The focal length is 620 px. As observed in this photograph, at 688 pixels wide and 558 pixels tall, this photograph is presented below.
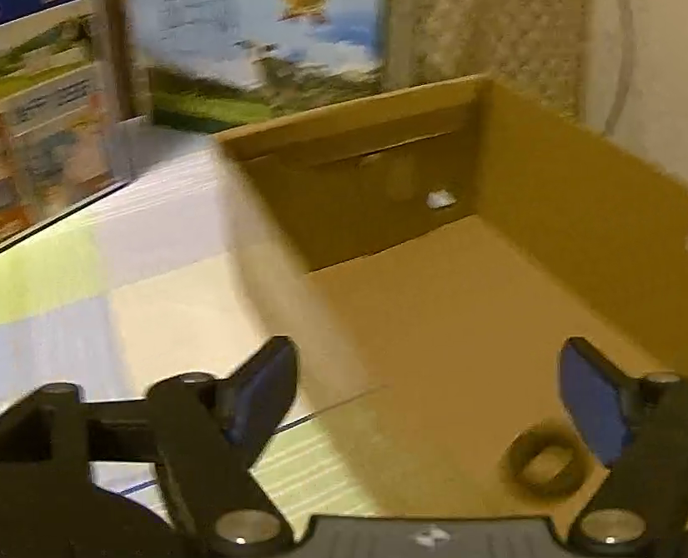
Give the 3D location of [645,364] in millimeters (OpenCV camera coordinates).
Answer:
(199, 62, 379)

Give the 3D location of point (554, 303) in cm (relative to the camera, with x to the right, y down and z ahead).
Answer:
(15.1, 2.0, 43.3)

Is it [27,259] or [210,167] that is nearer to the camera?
[27,259]

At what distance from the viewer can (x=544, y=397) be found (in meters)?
0.370

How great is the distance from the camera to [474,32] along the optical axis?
2.512 ft

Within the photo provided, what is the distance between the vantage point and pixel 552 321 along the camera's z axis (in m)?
0.420

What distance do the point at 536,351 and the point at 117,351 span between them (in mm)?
283

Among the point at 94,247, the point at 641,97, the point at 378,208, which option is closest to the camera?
the point at 378,208

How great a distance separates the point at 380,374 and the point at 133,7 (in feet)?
1.471

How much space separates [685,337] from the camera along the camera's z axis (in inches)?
13.55

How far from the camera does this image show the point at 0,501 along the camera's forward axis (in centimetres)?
6.5

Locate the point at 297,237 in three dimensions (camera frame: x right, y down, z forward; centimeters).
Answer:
(-3.3, -2.9, 44.0)

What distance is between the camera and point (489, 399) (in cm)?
37.3

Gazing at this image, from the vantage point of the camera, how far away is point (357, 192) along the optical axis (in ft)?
1.439

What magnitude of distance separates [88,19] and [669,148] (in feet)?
2.612

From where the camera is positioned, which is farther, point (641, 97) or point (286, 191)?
point (641, 97)

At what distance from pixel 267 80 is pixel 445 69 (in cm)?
29.1

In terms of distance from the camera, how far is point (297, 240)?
44.1 cm

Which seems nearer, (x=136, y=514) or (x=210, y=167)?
(x=136, y=514)

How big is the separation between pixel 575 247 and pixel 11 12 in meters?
0.459

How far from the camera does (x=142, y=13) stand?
0.573 m

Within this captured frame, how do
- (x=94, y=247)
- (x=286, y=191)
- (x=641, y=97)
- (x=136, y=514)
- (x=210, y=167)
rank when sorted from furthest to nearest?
(x=641, y=97) > (x=210, y=167) > (x=94, y=247) > (x=286, y=191) > (x=136, y=514)

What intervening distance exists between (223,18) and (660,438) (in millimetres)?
561
